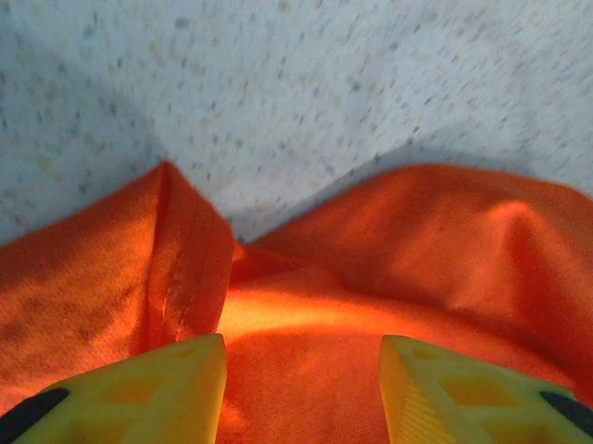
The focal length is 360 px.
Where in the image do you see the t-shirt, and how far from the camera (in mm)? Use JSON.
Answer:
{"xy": [306, 314], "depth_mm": 133}

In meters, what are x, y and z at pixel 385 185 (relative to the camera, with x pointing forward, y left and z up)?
(0.157, -0.039, 0.016)

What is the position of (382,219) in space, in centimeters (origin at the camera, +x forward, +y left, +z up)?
(15.4, -3.6, 0.1)

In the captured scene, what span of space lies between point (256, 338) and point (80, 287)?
6.0 centimetres

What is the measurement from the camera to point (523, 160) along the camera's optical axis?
201mm

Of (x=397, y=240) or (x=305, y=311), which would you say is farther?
(x=397, y=240)

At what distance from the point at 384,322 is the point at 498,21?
0.16 metres

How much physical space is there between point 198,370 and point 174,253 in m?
0.05

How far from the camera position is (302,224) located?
146 millimetres

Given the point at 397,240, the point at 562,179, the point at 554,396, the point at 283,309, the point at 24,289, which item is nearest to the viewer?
the point at 554,396

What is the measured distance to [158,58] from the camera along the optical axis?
0.393 feet

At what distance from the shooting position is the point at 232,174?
0.13 meters

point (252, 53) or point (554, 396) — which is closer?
point (554, 396)

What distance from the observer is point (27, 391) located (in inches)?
3.95

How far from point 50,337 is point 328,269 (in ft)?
0.31

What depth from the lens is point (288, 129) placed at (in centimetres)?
14.1

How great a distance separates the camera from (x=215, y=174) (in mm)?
131

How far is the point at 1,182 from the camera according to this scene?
105mm
